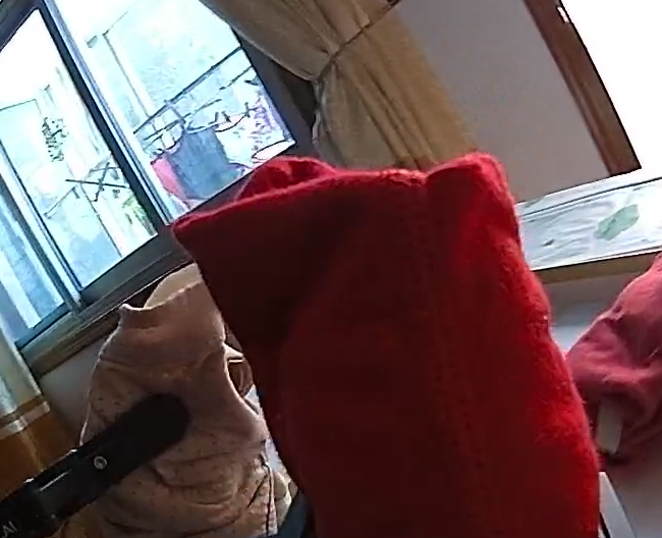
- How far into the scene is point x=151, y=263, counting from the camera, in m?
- 1.79m
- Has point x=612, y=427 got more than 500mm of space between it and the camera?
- No
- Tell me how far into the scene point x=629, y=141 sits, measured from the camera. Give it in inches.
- 46in
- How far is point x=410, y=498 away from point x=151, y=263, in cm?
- 178cm
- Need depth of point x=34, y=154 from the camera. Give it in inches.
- 75in
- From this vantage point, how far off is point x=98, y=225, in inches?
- 75in
